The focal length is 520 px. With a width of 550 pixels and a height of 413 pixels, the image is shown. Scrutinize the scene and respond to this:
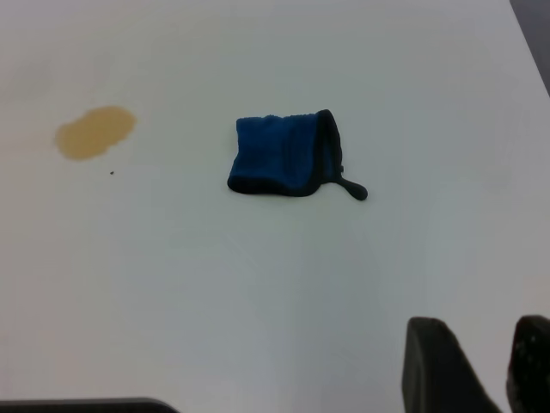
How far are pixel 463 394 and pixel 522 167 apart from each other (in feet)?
1.811

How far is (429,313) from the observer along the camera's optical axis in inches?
19.19

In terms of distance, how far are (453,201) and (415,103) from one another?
0.473ft

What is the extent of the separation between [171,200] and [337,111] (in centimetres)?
22.5

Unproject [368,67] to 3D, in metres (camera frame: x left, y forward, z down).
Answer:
(-0.125, 0.669, -0.183)

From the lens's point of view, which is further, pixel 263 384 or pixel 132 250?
pixel 132 250

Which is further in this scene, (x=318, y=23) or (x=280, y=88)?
(x=318, y=23)

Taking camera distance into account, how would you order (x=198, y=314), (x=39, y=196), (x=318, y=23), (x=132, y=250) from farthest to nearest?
(x=318, y=23)
(x=39, y=196)
(x=132, y=250)
(x=198, y=314)

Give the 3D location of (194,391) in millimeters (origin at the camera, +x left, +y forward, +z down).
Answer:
(65, 455, 156)

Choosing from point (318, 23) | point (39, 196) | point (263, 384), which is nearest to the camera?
point (263, 384)

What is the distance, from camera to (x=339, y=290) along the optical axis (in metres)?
0.502

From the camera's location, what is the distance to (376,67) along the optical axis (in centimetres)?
66.8

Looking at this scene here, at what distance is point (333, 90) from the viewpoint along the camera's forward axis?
648 mm

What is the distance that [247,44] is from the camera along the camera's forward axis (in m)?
0.698

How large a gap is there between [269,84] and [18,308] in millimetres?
379

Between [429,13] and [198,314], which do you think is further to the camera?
[429,13]

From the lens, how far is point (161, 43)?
27.60 inches

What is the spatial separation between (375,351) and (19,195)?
15.98 inches

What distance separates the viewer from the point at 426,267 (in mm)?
514

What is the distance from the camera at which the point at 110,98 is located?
0.648 meters

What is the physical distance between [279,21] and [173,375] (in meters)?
0.491

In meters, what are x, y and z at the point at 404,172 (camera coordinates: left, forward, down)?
(-0.147, 0.577, -0.042)

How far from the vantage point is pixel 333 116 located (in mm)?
625
